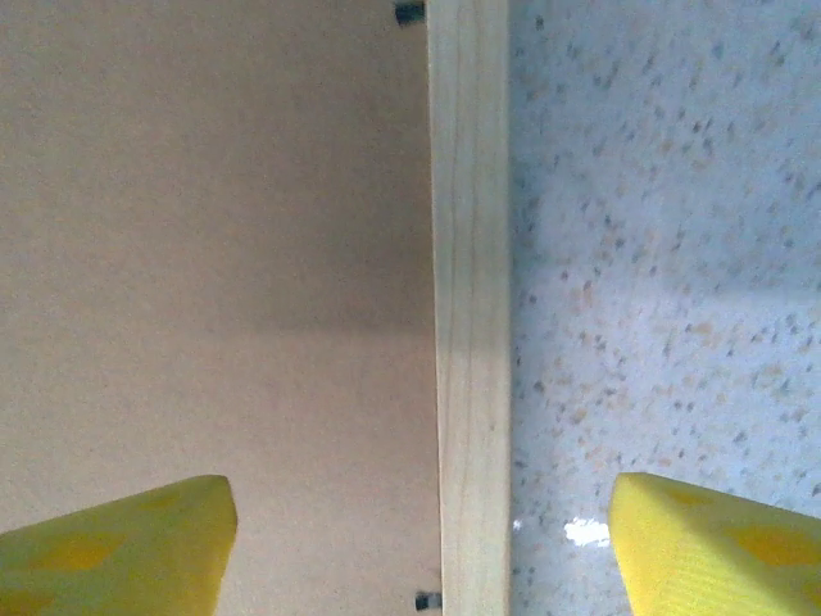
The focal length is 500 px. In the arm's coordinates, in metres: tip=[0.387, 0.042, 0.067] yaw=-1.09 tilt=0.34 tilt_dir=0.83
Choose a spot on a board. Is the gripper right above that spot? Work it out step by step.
Board: pixel (218, 256)
Going straight down, the gripper lands at: (436, 427)
Offset right in the picture ≈ -0.064 m
Offset up in the picture ≈ 0.044 m
Picture right, in the arm's axes = (cos(yaw), sin(yaw)) = (cos(-1.09), sin(-1.09)) = (0.462, -0.887)
Picture up, in the arm's axes = (-sin(yaw), cos(yaw)) = (0.887, 0.462)
Move = offset right × picture right + offset up × picture up = -0.064 × (0.462, -0.887) + 0.044 × (0.887, 0.462) = (0.009, 0.077) m
New position = tip + move = (0.387, 0.042) + (0.009, 0.077) = (0.396, 0.119) m
Distance to move = √(0.009² + 0.077²) = 0.078 m
Lined up (within 0.02 m)? 0.078 ≥ 0.02, so no
